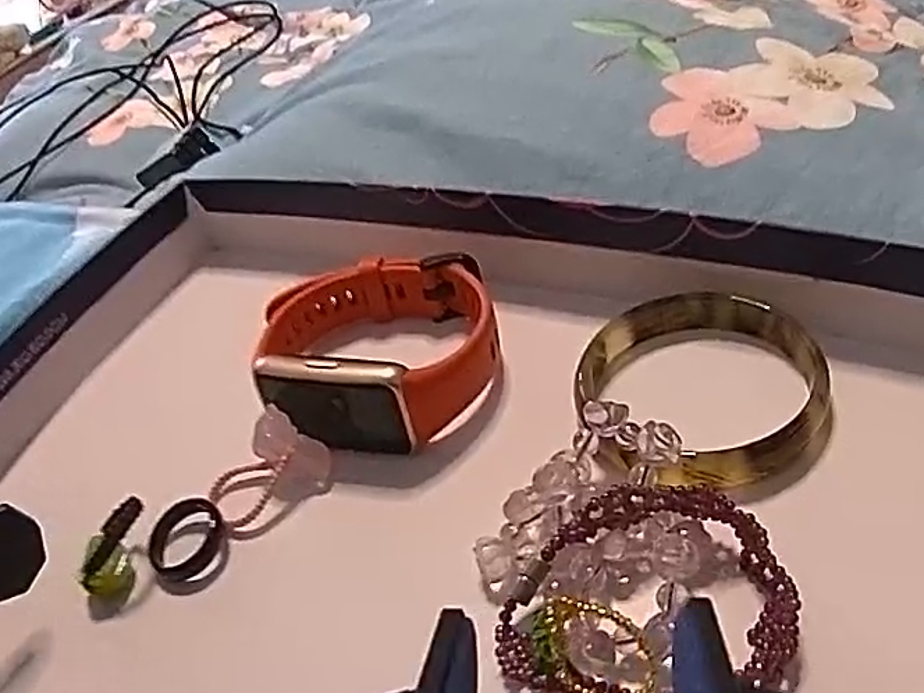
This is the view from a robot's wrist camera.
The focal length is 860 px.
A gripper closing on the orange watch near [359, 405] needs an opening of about 0.062 meters.
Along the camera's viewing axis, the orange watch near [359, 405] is 0.200 meters out.
